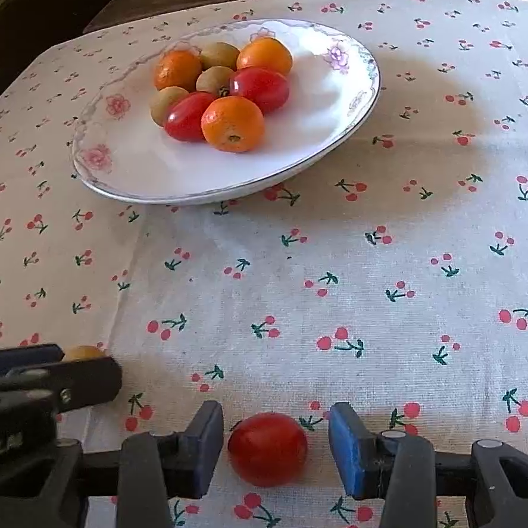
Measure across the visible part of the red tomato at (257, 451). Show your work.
Physical size ≈ 2.6 cm
Opposite edges: (230, 459), (306, 439)
Apparent size = sqrt((306 - 230)^2 + (459 - 439)^2) = 79 px
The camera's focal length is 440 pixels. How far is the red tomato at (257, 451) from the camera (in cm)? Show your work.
Depth = focal length * physical size / apparent size = 440 * 2.6 / 79 = 14.5 cm
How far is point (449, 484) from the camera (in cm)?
8.7
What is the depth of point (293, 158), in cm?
22.6
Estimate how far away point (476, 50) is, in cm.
26.4
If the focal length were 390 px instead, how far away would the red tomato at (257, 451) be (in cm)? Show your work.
Depth = focal length * physical size / apparent size = 390 * 2.6 / 79 = 12.8 cm
